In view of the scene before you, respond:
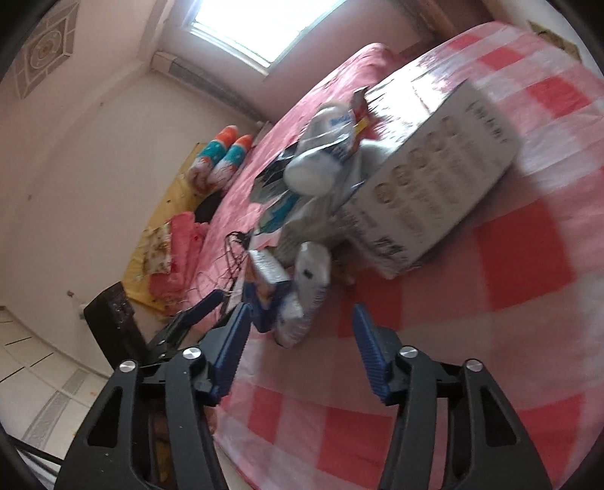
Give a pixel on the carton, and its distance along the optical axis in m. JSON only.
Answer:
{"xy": [433, 176], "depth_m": 0.104}

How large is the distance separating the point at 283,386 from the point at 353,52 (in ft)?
8.952

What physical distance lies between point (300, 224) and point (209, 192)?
87.02 inches

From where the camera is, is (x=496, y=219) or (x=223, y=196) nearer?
(x=496, y=219)

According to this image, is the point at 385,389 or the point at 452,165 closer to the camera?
the point at 385,389

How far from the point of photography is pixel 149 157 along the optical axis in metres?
2.003

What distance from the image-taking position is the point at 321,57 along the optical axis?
1.879m

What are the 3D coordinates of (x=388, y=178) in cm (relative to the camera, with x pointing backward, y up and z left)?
(-11.3, 3.7, -4.4)

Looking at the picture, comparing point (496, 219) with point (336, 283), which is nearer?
point (496, 219)

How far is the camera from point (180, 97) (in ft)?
7.485

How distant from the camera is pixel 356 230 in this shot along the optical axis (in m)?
0.127

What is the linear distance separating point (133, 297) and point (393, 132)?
2.231 meters

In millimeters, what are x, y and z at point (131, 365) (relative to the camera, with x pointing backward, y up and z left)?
(-63, -45, 67)

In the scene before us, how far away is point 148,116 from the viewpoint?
200.7cm

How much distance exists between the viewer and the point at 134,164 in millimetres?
1884

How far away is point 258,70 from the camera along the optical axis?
84.61 inches

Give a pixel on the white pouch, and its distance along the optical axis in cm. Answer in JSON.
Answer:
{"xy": [310, 294], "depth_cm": 15.1}

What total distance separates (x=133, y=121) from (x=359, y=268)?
308.2cm

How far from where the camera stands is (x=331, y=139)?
0.531 feet
